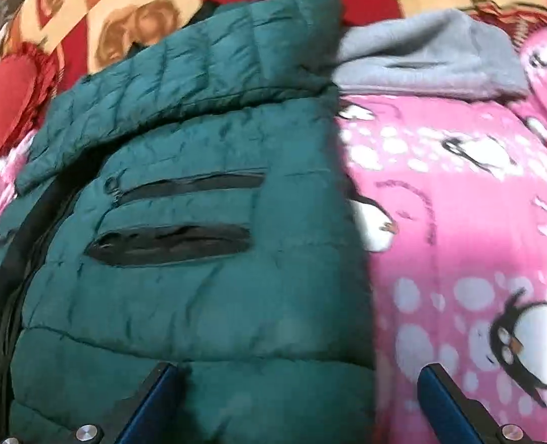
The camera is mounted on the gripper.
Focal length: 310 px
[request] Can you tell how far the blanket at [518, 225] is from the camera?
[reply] Somewhere near 12.7 cm.
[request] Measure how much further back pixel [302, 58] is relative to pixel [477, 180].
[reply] It's 9.4 cm farther away.
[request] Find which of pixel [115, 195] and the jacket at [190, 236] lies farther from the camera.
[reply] Pixel [115, 195] is further away.
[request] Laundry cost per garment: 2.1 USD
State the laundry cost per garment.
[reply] The laundry cost per garment is 2.1 USD.
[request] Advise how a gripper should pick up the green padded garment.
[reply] Pinch a thick fold of the fabric firmly and lift slowly so that it doesn't slip or snag.
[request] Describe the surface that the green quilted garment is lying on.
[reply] It is lying on a soft pink fabric with pale spots and black-and-white cartoon figures.
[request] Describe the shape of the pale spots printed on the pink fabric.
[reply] Rounded ovals
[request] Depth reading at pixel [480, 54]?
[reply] Depth: 24.1 cm.
